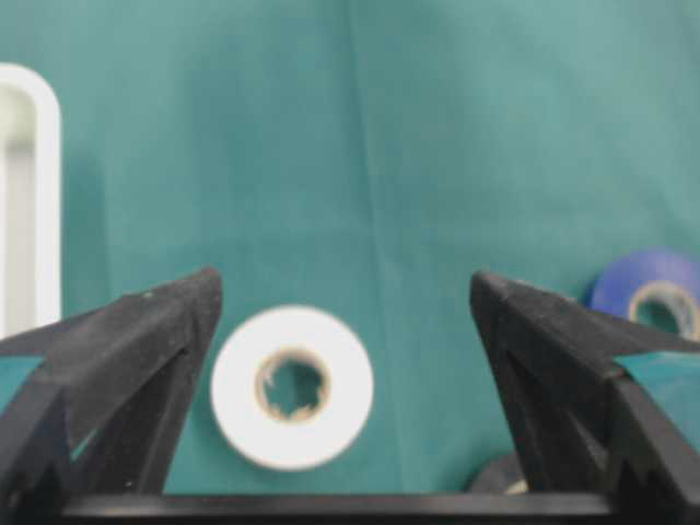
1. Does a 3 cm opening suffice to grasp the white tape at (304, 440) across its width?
No
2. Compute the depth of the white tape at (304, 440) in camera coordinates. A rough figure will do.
33 cm
